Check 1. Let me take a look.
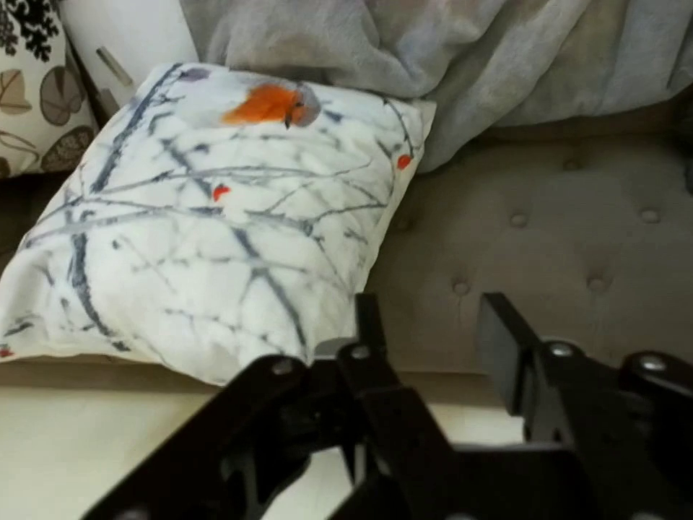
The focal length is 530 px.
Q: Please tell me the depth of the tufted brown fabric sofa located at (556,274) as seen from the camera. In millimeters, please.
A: 616 mm
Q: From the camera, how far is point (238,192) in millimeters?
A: 520 mm
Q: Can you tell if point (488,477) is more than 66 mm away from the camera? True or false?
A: True
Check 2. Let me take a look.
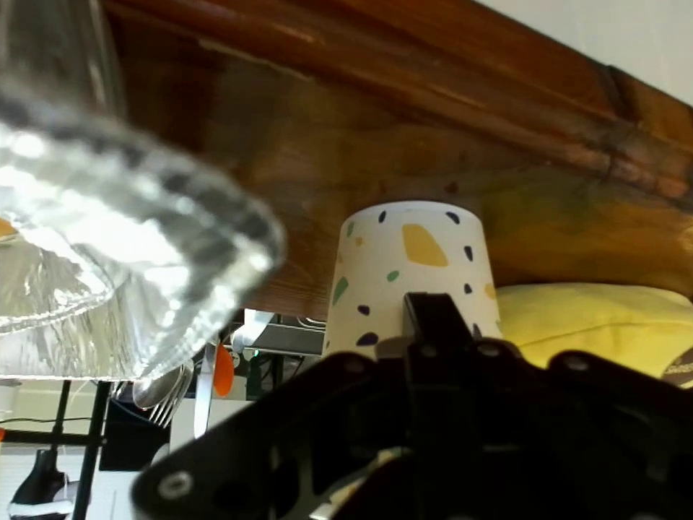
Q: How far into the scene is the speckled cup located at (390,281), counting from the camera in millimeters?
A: 183 mm
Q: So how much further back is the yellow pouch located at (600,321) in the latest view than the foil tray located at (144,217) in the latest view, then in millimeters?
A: 215 mm
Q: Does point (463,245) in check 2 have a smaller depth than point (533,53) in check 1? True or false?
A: True
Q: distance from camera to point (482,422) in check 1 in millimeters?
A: 660 mm
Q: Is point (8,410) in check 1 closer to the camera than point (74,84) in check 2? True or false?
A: False
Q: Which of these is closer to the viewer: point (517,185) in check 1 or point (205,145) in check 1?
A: Point (205,145) in check 1
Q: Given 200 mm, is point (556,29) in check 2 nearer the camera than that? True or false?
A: True
